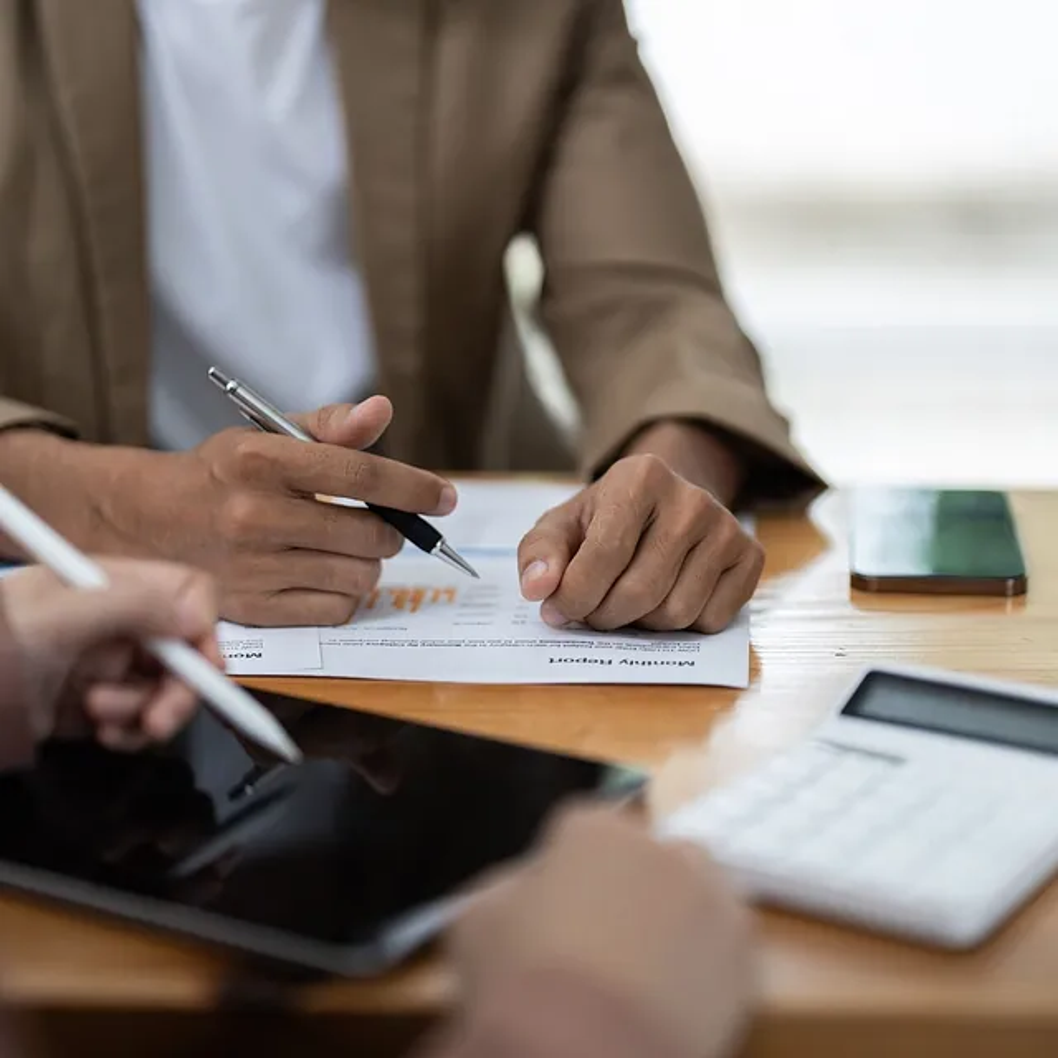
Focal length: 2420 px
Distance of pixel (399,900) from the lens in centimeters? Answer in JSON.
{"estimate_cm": 68.4}
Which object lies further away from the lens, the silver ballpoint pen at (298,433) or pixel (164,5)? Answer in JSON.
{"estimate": "pixel (164,5)"}
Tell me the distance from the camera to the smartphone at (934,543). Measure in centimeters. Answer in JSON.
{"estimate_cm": 102.9}
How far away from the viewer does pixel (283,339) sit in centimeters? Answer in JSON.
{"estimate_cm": 126.5}
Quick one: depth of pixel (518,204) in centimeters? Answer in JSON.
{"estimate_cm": 127.8}
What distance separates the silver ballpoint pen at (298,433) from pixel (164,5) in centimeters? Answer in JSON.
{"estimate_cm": 35.7}
